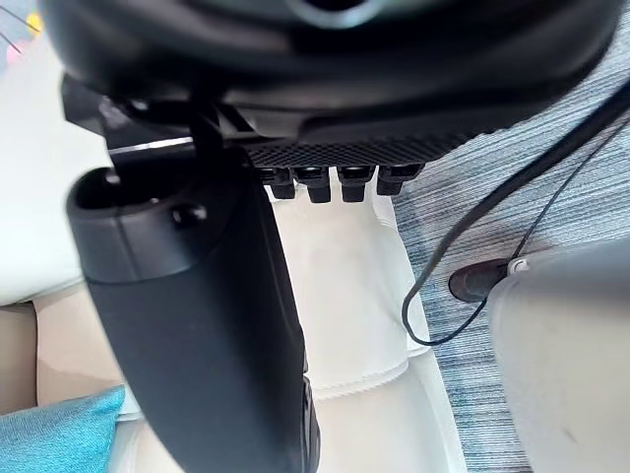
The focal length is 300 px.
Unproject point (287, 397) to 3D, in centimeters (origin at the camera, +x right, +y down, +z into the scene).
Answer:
(-0.7, 3.4, 6.4)

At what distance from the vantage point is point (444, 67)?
4.3 cm

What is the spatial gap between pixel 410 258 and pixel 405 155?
0.54 m

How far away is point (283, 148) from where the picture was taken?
62mm

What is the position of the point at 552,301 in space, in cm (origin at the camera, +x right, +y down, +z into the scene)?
(12.1, 3.1, 15.5)

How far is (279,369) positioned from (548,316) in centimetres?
15.7

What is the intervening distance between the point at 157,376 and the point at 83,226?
0.03 meters

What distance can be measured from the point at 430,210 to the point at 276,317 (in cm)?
57.1

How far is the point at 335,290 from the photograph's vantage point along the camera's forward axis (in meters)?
0.27

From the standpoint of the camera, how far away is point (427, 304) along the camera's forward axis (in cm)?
56.3

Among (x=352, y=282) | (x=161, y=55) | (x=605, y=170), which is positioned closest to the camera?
(x=161, y=55)

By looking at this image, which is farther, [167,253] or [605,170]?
[605,170]

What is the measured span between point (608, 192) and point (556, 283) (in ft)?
1.57

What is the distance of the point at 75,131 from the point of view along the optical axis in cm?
23.4

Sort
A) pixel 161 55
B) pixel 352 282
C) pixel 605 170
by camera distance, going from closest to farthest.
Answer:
pixel 161 55
pixel 352 282
pixel 605 170

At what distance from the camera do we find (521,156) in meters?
0.53

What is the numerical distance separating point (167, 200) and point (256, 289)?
22mm

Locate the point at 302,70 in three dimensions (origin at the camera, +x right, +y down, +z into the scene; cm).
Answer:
(-0.3, -2.5, 4.3)

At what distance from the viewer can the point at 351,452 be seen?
0.749 feet

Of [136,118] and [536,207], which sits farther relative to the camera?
[536,207]

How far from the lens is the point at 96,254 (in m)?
0.04

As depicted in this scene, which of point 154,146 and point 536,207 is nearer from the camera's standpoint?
point 154,146

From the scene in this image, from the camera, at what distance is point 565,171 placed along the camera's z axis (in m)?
0.50
